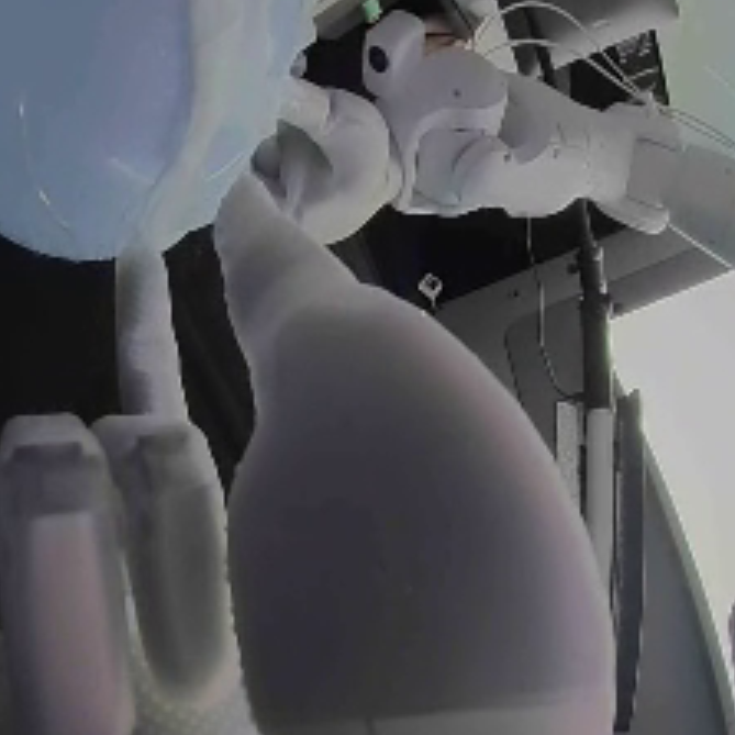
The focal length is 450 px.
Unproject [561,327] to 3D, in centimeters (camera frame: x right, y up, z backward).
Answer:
(111.7, 17.7, -248.5)

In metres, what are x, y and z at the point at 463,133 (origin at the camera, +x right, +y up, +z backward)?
(0.074, 0.134, -0.311)

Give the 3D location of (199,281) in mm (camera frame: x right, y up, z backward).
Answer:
(-442, 187, -1117)

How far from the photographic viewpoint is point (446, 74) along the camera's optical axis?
0.298 metres

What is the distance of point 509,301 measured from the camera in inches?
112.32

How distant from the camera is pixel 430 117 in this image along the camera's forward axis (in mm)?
299

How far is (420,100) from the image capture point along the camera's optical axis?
29.9 centimetres

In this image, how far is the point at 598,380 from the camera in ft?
2.158

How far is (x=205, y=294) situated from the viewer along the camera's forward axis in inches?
44.36

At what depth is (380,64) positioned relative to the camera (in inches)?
11.63

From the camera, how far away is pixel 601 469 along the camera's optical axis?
1.976 feet

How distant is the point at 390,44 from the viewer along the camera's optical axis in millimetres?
286
